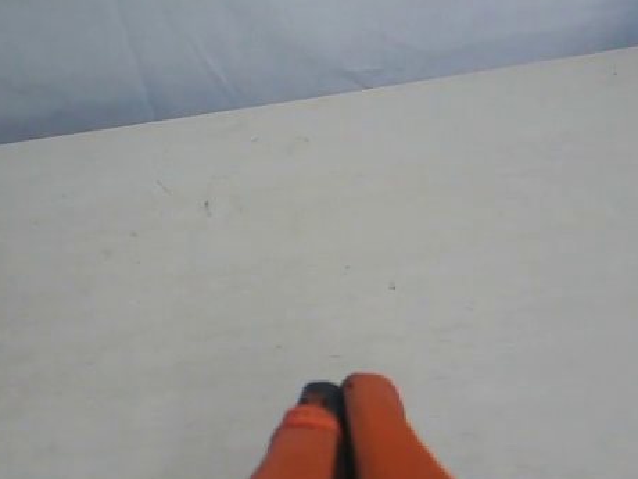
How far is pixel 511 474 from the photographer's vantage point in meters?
0.306

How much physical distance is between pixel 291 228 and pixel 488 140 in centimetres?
18.7

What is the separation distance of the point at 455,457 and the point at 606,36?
1.734 ft

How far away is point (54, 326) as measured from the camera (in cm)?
44.0

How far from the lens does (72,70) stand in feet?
2.200

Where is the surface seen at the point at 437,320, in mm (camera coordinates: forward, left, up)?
(394, -69, -47)

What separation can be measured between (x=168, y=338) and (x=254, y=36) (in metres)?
0.355

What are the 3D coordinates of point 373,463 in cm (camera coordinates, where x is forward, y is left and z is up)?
(8.6, -0.7, -2.8)

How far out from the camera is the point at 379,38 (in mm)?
671

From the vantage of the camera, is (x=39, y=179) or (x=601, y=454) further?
(x=39, y=179)

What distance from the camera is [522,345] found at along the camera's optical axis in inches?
14.51

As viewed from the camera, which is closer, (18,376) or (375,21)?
(18,376)

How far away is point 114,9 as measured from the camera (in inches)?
25.12

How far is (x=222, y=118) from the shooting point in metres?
0.672

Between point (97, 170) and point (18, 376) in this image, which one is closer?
point (18, 376)

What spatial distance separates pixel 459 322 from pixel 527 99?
0.999ft

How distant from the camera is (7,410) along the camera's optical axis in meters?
0.384

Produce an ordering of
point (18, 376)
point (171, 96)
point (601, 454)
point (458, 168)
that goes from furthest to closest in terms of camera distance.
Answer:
point (171, 96) > point (458, 168) > point (18, 376) > point (601, 454)

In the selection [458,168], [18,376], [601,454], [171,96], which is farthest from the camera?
[171,96]

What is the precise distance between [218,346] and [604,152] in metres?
0.328

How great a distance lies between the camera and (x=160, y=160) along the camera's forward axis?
61.6 centimetres

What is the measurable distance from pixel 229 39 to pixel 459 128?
0.787 ft

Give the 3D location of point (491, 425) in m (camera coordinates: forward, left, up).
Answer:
(0.329, -0.084, -0.090)
